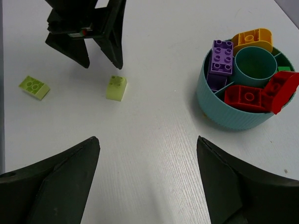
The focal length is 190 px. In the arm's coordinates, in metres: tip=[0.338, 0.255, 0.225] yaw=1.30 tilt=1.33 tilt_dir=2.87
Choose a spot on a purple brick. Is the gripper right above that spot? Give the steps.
Purple brick: pixel (222, 56)
Where the gripper would land: (151, 180)
Error right in the picture ≈ 0.109 m
Error up in the picture ≈ 0.170 m
Picture right, in the arm's axes = (cos(yaw), sin(yaw)) = (cos(1.30), sin(1.30)) = (0.267, 0.964)
Picture up, in the arm's axes = (-sin(yaw), cos(yaw)) = (-0.964, 0.267)
Move = error right * picture right + error up * picture up = 0.109 * (0.267, 0.964) + 0.170 * (-0.964, 0.267) = (-0.135, 0.150) m
New position = tip + move = (0.338, 0.255) + (-0.135, 0.150) = (0.203, 0.405) m
Distance to move = sqrt((-0.135)^2 + 0.150^2) = 0.202 m
Lined up (within 0.02 m)? 0.202 >= 0.02, so no
